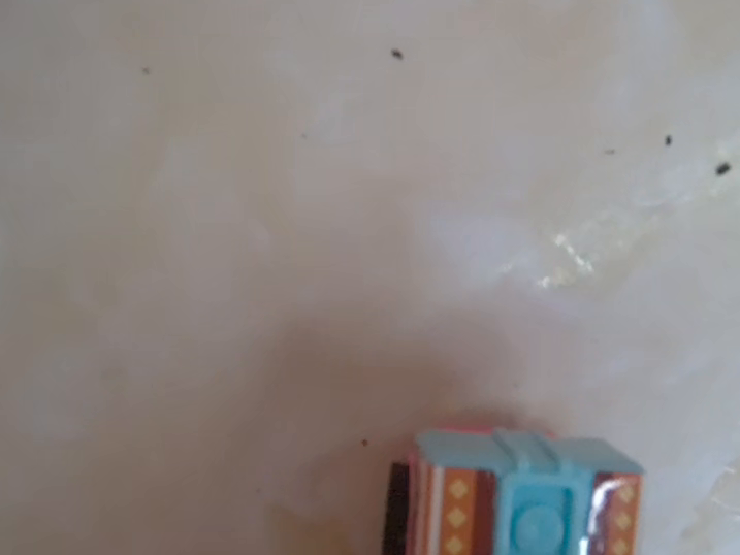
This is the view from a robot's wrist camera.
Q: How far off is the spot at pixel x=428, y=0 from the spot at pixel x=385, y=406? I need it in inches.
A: 2.2 in
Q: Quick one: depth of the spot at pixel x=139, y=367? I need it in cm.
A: 10.8 cm
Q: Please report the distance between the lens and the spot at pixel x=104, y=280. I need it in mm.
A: 109 mm
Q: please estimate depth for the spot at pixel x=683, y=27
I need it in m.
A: 0.103 m
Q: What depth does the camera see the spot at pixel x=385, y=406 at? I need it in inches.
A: 4.1 in
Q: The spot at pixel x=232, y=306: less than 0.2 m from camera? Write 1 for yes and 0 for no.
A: 1
